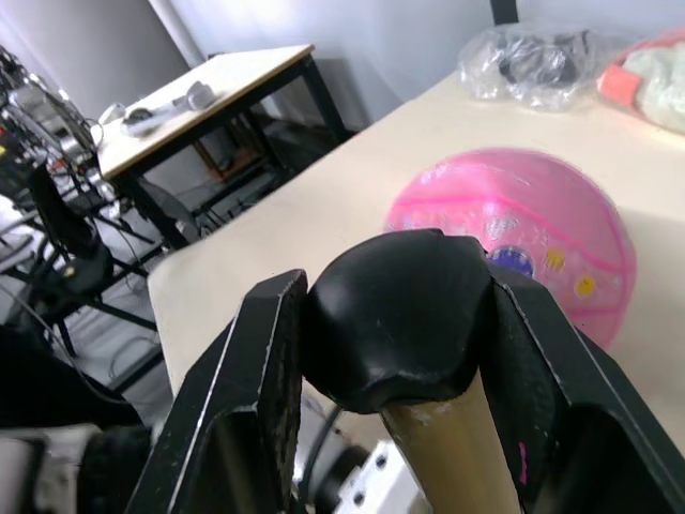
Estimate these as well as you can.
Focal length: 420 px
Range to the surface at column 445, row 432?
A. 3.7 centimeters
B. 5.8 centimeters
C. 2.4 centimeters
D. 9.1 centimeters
D
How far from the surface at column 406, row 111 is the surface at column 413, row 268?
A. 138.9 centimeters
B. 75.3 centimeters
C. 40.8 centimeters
B
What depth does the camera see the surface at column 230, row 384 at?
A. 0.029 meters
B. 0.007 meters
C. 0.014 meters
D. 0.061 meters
D
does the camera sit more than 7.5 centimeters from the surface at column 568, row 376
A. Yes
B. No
B
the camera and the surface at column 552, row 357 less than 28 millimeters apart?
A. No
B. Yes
A
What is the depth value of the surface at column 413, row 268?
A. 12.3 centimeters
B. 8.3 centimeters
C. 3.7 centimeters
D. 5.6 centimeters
B
